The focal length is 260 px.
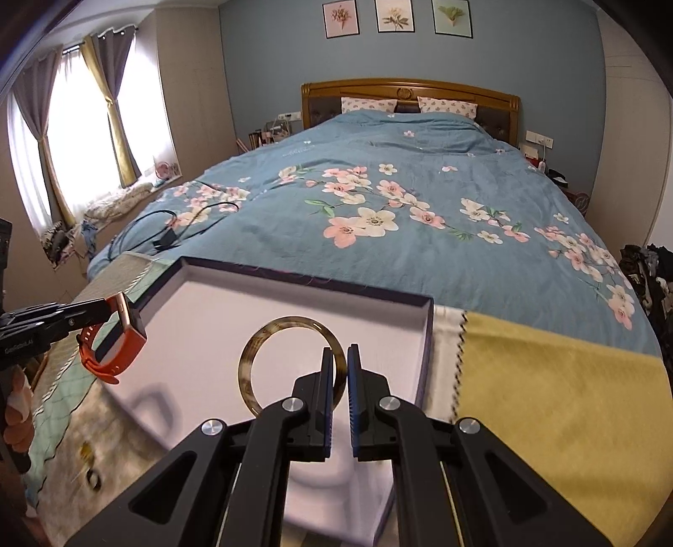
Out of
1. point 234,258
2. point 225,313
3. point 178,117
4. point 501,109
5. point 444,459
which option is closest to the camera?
point 444,459

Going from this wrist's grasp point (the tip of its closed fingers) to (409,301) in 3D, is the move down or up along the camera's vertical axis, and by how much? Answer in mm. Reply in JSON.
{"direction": "up", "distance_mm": 28}

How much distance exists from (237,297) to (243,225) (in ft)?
0.942

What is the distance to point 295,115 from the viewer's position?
6.576ft

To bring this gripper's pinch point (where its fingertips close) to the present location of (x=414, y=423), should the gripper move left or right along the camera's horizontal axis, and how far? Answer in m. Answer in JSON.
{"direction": "right", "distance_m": 0.022}

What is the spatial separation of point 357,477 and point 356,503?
0.019m

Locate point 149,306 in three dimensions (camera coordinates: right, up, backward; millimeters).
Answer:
(-224, -17, -248)

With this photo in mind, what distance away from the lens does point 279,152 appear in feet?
3.565

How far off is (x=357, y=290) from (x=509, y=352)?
14.8cm

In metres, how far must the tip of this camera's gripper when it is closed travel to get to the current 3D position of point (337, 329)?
0.096

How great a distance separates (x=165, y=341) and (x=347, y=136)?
1364mm

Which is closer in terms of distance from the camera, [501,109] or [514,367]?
[514,367]

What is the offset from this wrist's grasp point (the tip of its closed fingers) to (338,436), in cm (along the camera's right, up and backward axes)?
(-0.1, -6.2, -2.8)

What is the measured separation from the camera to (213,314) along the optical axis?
24.8 cm

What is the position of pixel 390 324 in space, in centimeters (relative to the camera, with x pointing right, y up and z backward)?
(4.6, -2.9, -22.4)

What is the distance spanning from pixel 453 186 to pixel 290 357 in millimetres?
760

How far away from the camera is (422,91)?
1.436 metres

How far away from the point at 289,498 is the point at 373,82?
7.523 feet

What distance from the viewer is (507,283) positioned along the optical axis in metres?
0.363

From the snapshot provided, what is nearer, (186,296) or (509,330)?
(509,330)

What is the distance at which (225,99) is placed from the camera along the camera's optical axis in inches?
78.94

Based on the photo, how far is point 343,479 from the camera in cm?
13.4

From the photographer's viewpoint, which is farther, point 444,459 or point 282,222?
point 282,222

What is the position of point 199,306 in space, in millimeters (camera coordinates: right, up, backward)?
(-156, -16, -261)

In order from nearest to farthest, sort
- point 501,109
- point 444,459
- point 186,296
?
1. point 444,459
2. point 186,296
3. point 501,109

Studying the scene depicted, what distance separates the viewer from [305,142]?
1.222 m

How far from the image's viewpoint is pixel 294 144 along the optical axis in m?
1.218
